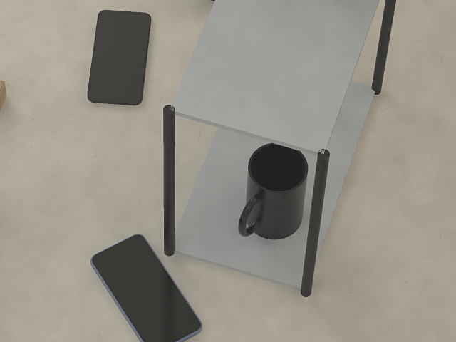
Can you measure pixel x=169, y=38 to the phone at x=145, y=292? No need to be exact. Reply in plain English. Pixel x=169, y=38 and the phone at x=145, y=292 are 0.4 meters apart.
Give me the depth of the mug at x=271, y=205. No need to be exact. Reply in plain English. From the look of it, the mug at x=271, y=205 is 2.3 meters from the camera.
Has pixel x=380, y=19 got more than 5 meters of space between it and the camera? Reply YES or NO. NO
